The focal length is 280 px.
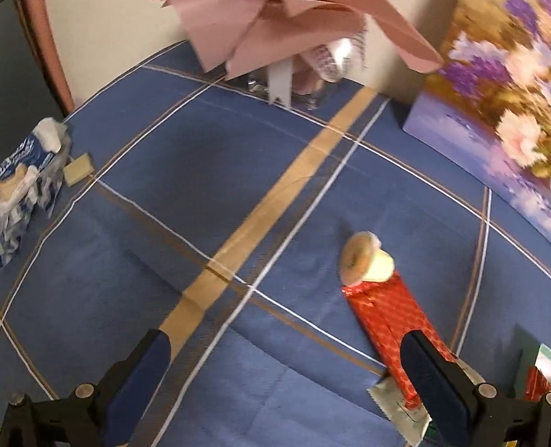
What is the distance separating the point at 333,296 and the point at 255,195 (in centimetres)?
12.5

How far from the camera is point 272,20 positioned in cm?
22.8

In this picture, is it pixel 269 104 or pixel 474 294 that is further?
pixel 269 104

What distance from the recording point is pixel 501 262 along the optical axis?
25.6 centimetres

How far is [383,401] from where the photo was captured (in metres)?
0.180

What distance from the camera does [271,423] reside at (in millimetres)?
173

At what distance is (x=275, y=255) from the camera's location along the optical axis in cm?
24.8

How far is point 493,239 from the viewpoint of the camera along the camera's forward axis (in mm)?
271

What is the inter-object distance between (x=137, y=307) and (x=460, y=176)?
0.418 m

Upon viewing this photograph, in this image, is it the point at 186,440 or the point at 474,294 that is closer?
the point at 186,440

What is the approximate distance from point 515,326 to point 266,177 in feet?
1.113

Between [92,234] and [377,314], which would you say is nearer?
[377,314]

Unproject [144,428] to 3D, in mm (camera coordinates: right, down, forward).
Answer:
(-110, 163, 161)

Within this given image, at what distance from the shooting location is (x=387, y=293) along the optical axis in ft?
0.733

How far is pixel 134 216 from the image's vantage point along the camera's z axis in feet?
0.861

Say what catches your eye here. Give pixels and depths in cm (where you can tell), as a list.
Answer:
- pale wrapped snack [402,408]: 16.7 cm
- small jelly cup [364,257]: 21.4 cm
- red bar packet [393,322]: 20.4 cm
- blue-white wrapper [21,178]

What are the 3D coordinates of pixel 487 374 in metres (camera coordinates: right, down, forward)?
(0.217, 0.147, 0.188)

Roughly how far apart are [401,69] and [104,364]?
0.537m
